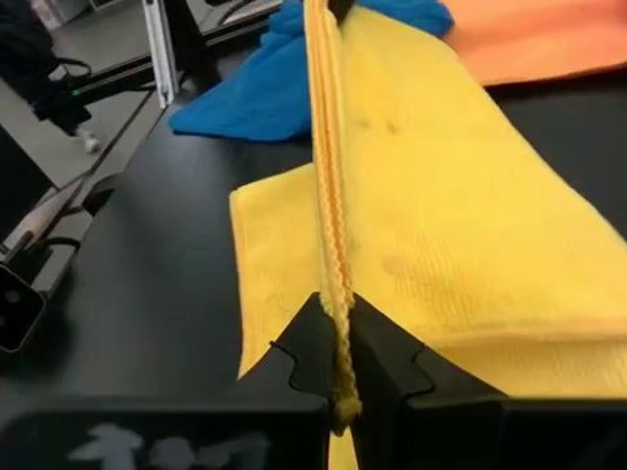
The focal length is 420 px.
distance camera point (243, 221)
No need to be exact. 26 cm
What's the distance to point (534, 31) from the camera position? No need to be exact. 31 cm
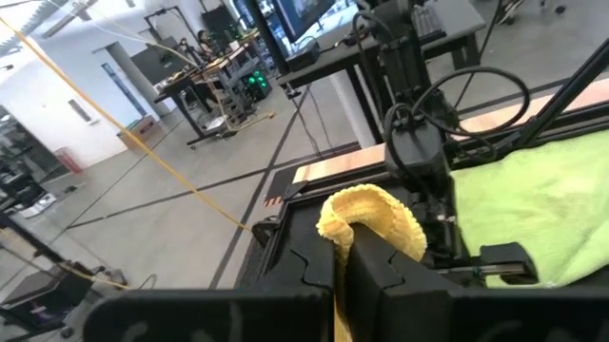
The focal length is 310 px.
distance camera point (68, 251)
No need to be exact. 355 cm
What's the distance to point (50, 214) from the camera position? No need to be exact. 509 cm
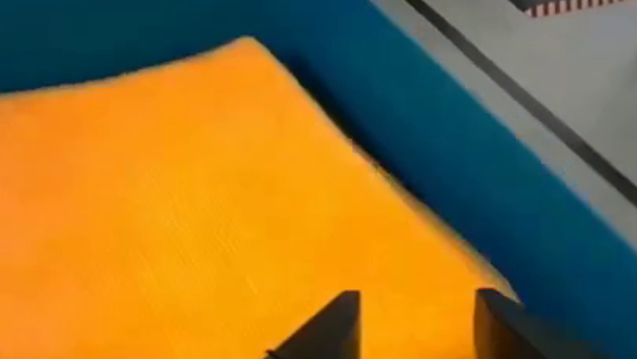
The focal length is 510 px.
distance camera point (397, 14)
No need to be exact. 198 cm
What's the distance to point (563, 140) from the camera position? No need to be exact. 158 cm
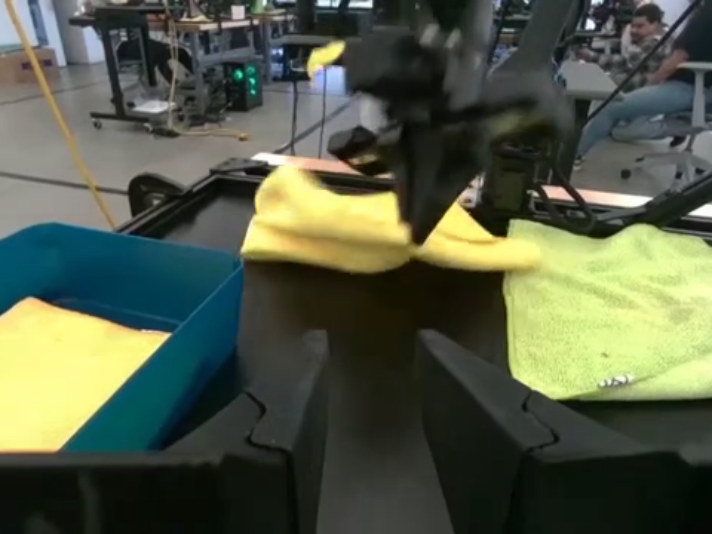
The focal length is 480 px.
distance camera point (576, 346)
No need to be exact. 36 cm
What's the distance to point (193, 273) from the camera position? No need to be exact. 35 cm
